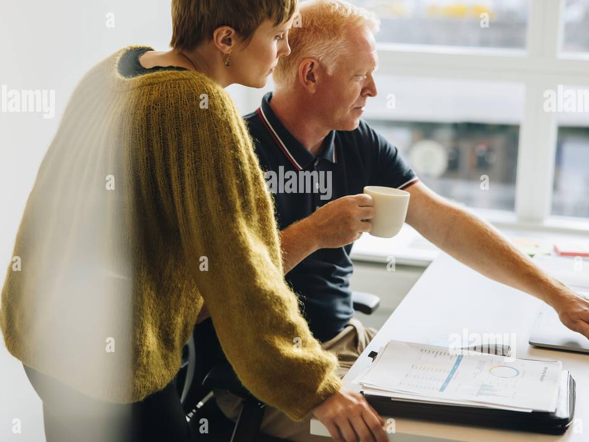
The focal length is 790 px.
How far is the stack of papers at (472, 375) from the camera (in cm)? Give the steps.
Endpoints: (368, 368), (559, 393)
Physical size ≈ 30.7 cm
Apparent size = √((559 - 368)² + (393 - 368)²) = 193 px
Depth = focal length · physical size / apparent size = 790 · 30.7 / 193 = 125.7 cm
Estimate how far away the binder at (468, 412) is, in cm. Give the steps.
Endpoints: (373, 408), (575, 387)
Physical size ≈ 29.6 cm
Apparent size = √((575 - 373)² + (408 - 387)²) = 203 px
Depth = focal length · physical size / apparent size = 790 · 29.6 / 203 = 115.2 cm
